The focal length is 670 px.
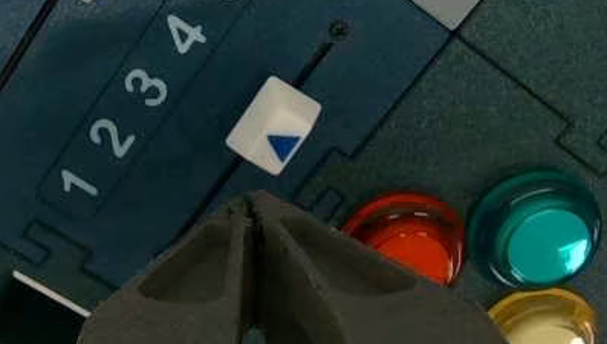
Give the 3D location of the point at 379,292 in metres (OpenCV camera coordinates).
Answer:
(0.010, 0.016, 0.094)

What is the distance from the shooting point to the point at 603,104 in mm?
165

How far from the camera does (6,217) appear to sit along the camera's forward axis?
15.5cm

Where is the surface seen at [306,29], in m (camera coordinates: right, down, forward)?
(0.000, -0.032, 0.147)

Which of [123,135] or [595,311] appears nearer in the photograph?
[123,135]

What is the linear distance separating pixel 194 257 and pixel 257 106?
51 millimetres

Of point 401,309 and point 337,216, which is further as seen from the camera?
point 337,216

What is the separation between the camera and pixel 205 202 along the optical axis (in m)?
0.161

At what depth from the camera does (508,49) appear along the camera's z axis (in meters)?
0.156

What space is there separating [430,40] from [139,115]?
68 mm

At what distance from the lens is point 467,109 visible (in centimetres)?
16.0

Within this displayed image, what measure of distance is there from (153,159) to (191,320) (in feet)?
0.253

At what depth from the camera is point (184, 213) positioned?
6.34 inches

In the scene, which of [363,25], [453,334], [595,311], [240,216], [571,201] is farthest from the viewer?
[595,311]

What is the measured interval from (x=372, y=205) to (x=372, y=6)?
4.8 cm

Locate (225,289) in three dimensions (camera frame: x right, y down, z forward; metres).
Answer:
(-0.011, 0.016, 0.093)

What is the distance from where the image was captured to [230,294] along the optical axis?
91 millimetres

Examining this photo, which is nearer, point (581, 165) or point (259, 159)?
point (259, 159)

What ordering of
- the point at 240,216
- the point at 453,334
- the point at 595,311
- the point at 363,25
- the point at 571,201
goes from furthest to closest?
the point at 595,311 → the point at 571,201 → the point at 363,25 → the point at 240,216 → the point at 453,334

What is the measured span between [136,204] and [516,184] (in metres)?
0.091

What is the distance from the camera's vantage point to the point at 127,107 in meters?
0.148

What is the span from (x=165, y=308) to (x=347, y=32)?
8.4 cm

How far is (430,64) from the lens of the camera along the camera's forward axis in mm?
154
